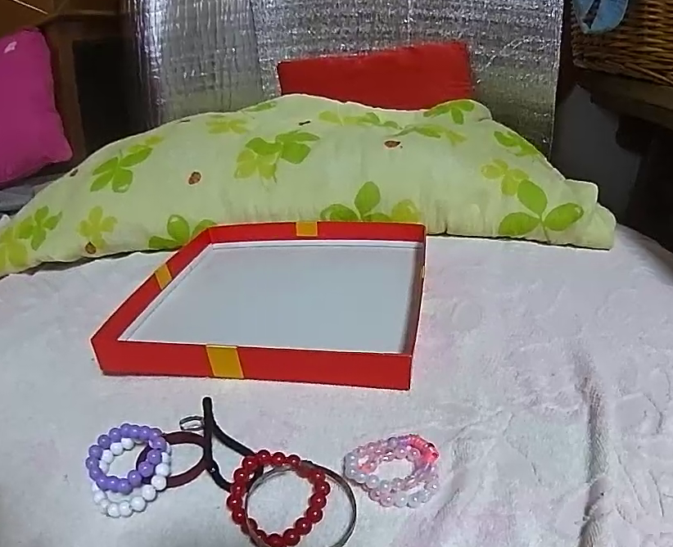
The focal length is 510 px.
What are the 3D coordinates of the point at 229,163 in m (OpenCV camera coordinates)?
(-0.139, -0.151, 0.650)

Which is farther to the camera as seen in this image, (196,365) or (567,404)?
(196,365)

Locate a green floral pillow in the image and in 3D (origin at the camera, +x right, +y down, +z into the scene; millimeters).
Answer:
(309, 170), at (-35, -132, 633)

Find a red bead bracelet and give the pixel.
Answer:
[280,502]

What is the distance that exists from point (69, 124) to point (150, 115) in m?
0.241

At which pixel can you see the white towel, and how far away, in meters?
(562,465), 0.280 meters

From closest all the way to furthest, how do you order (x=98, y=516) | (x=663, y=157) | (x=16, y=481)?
(x=98, y=516), (x=16, y=481), (x=663, y=157)

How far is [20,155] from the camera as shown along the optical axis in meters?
0.842

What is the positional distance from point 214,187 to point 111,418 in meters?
0.361

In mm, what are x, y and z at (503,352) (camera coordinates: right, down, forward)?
(139, 62, 401)

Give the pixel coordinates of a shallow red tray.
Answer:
(161, 344)

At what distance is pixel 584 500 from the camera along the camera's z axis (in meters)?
0.251

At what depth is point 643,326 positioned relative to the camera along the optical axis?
17.39 inches

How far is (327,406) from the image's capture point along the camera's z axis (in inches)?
13.40

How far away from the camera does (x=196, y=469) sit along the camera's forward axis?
0.288 meters

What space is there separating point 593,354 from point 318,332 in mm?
240

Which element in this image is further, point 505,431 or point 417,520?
point 505,431

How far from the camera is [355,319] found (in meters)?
0.437

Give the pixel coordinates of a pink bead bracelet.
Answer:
(395, 473)

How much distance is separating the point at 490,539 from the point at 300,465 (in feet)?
0.395

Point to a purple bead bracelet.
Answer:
(112, 461)

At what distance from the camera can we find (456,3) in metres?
1.006

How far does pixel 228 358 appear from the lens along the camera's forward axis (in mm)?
363
